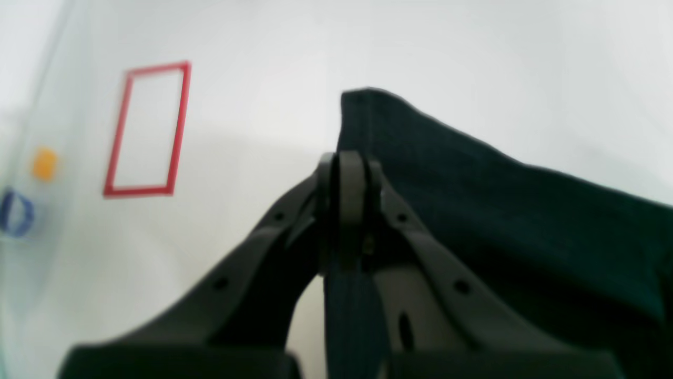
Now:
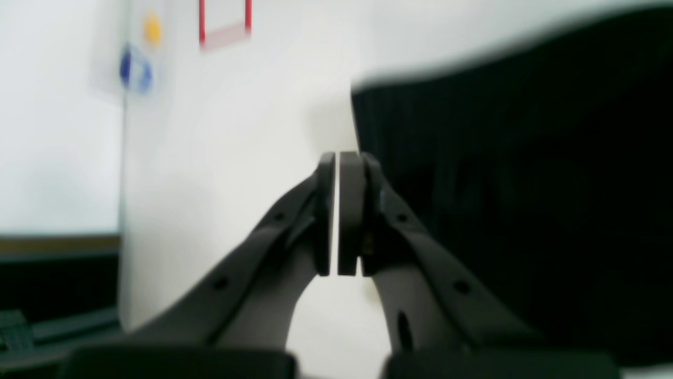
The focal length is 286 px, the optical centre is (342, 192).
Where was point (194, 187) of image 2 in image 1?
out of view
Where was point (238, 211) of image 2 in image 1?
out of view
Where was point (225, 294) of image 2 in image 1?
on the gripper
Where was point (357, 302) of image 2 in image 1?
out of view
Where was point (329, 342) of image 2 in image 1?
out of view
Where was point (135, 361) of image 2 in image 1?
on the gripper
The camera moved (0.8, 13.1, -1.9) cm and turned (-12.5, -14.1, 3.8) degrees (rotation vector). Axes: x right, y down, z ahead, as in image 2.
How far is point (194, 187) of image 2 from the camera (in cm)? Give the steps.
Same point in image 1: out of view, so can't triangulate
Depth: about 34.0 cm
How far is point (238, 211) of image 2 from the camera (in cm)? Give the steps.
Same point in image 1: out of view, so can't triangulate
Depth: about 31.0 cm
